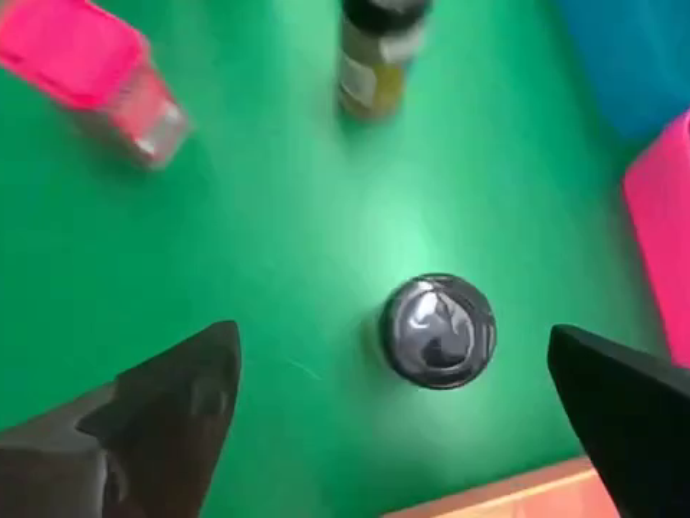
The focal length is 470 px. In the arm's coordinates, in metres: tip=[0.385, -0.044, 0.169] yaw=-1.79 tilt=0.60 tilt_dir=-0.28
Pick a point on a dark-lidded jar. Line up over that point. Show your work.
Dark-lidded jar: pixel (437, 331)
Where the gripper would land: (361, 361)
Error right in the picture ≈ 0.023 m
Error up in the picture ≈ 0.008 m
Picture right, in the arm's axes = (cos(yaw), sin(yaw)) = (cos(-1.79), sin(-1.79)) = (-0.217, -0.976)
Picture up, in the arm's axes = (-sin(yaw), cos(yaw)) = (0.976, -0.217)
Move = error right * picture right + error up * picture up = 0.023 * (-0.217, -0.976) + 0.008 * (0.976, -0.217) = (0.003, -0.024) m
Target = tip + move = (0.385, -0.044) + (0.003, -0.024) = (0.388, -0.068) m
Distance to move = sqrt(0.003^2 + (-0.024)^2) = 0.024 m
Lined up to begin with (within 0.02 m)? 0.024 >= 0.02, so no
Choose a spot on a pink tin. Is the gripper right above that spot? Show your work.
Pink tin: pixel (84, 65)
Where the gripper would land: (361, 361)
Error right in the picture ≈ -0.133 m
Error up in the picture ≈ 0.130 m
Picture right, in the arm's axes = (cos(yaw), sin(yaw)) = (cos(-1.79), sin(-1.79)) = (-0.217, -0.976)
Picture up, in the arm's axes = (-sin(yaw), cos(yaw)) = (0.976, -0.217)
Move = error right * picture right + error up * picture up = -0.133 * (-0.217, -0.976) + 0.130 * (0.976, -0.217) = (0.156, 0.102) m
Target = tip + move = (0.385, -0.044) + (0.156, 0.102) = (0.541, 0.058) m
Distance to move = sqrt(0.156^2 + 0.102^2) = 0.186 m
Lined up (within 0.02 m)? 0.186 >= 0.02, so no
